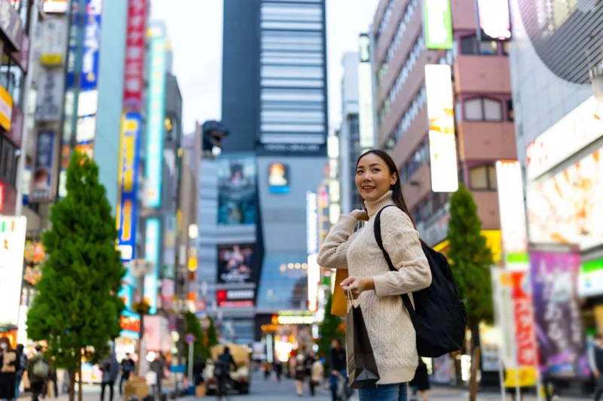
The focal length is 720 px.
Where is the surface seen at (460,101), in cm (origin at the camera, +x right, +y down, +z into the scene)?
(678, -423, 3044)

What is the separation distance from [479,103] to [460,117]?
46.4 inches

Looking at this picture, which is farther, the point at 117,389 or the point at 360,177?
the point at 117,389

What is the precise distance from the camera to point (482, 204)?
30.0m

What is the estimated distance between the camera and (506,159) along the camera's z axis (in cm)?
3045

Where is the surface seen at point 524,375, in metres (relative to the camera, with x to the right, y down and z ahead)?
(4.14, 3.24, 13.27)

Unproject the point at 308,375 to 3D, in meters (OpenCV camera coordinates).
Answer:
(0.31, 7.53, 30.83)

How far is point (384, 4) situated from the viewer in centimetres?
4756

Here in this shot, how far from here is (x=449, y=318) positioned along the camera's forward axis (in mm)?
2762

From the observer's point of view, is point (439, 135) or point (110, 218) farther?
point (439, 135)

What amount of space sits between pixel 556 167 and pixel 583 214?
189cm

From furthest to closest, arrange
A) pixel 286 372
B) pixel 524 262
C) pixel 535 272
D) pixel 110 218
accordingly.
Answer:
pixel 286 372, pixel 524 262, pixel 535 272, pixel 110 218

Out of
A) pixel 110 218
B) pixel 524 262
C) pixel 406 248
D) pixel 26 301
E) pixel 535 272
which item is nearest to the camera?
pixel 406 248

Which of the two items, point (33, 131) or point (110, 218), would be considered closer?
point (110, 218)

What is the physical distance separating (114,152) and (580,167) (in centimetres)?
3045

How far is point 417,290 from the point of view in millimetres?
2773

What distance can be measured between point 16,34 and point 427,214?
66.2ft

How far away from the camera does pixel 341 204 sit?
72.3 meters

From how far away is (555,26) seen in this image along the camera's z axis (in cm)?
1274

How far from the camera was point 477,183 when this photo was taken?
1189 inches

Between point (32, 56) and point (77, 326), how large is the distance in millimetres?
19027

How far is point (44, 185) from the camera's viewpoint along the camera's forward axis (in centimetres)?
3134

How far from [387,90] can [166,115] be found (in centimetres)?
2505
